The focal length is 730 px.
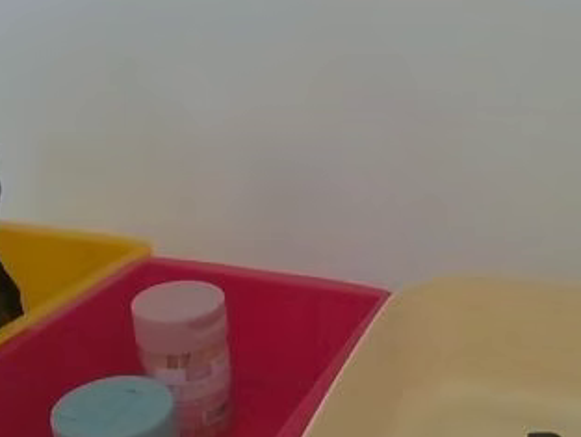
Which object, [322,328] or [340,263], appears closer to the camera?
[322,328]

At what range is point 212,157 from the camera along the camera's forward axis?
0.554 m

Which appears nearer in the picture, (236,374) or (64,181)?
(236,374)

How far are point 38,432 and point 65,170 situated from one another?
0.876 feet

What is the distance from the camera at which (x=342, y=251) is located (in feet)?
1.756

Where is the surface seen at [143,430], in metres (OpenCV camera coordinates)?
(-0.057, 0.082, 0.281)

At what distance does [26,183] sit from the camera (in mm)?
634

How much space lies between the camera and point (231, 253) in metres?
0.572

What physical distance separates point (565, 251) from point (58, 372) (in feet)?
1.057

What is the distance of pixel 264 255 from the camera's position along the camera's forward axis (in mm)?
561

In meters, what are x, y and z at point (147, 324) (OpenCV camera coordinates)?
(-0.073, 0.055, 0.378)

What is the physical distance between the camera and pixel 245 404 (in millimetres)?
437

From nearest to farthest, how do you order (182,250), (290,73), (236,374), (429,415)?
(429,415) → (236,374) → (290,73) → (182,250)

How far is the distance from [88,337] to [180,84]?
20.5 centimetres

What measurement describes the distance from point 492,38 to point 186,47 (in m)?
0.215

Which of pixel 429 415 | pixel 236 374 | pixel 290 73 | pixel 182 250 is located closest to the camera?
pixel 429 415

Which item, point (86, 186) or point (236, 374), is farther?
point (86, 186)

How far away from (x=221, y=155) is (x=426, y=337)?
0.214 m

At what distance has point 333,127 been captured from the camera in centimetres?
51.0

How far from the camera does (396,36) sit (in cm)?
47.2

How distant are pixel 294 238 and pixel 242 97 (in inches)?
4.22

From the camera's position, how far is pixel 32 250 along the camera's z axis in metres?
0.544

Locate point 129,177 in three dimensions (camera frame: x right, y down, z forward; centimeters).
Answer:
(-12.5, -3.1, 59.0)
